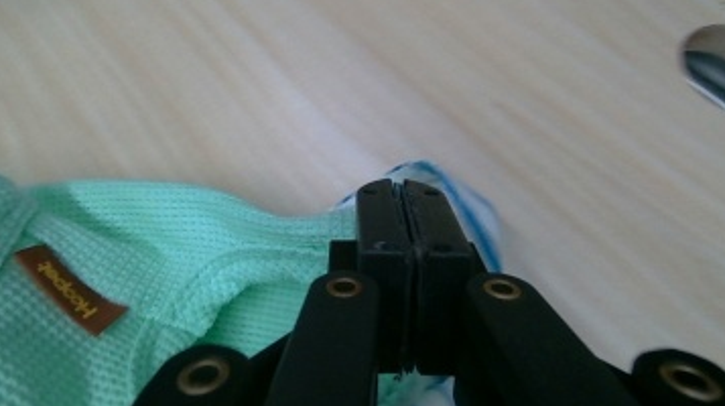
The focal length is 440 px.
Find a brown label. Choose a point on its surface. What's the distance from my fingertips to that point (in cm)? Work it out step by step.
Where the fingertips would meet: pixel (387, 208), depth ≈ 11.2 cm
Brown label: pixel (70, 291), depth ≈ 12.5 cm
Forward = object depth − fingertip depth = 12.5 − 11.2 = 1.3 cm
Right of the fingertips ≈ -9.0 cm
Down from the fingertips ≈ 2.5 cm
Total distance = √(forward² + right² + down²) = √(1.3² + (-9.0)² + 2.5²) = 9.4 cm
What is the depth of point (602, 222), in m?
0.17
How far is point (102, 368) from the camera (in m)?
0.12
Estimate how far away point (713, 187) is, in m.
0.17
